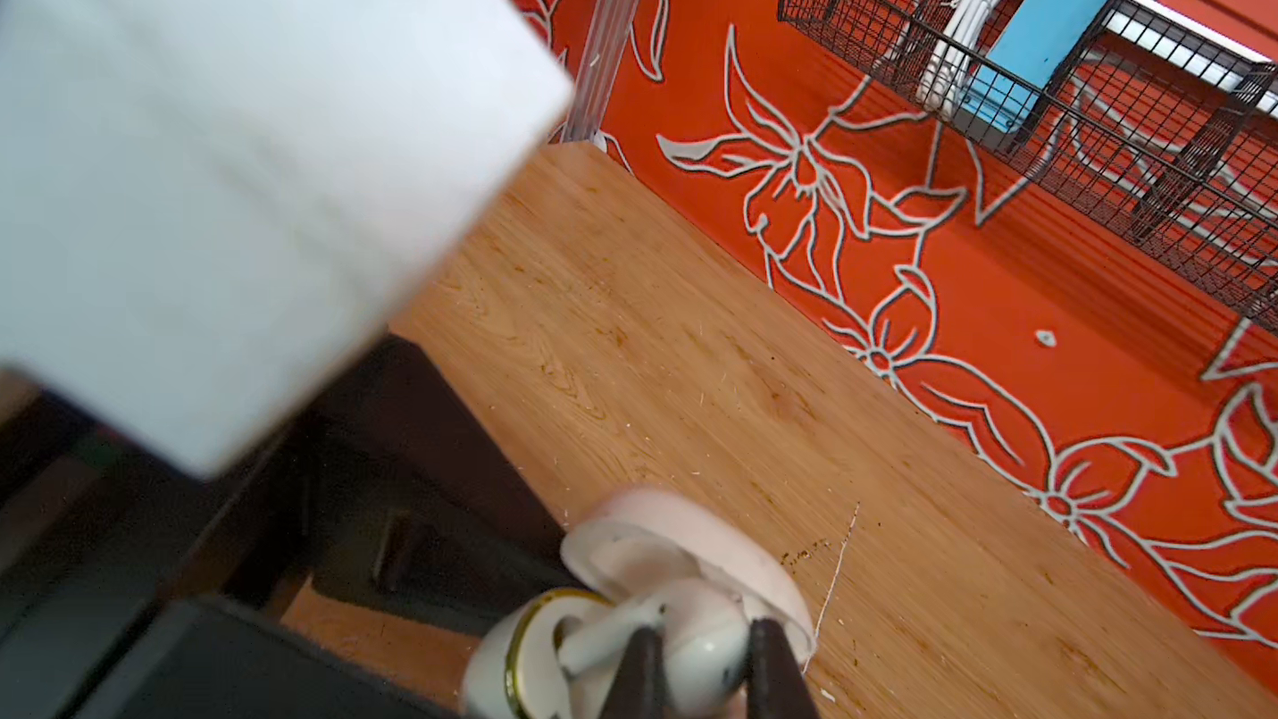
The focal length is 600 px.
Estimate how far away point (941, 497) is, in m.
0.582
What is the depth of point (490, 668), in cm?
9.7
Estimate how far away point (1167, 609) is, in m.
0.597
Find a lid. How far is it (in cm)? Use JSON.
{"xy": [651, 539], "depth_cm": 10.7}
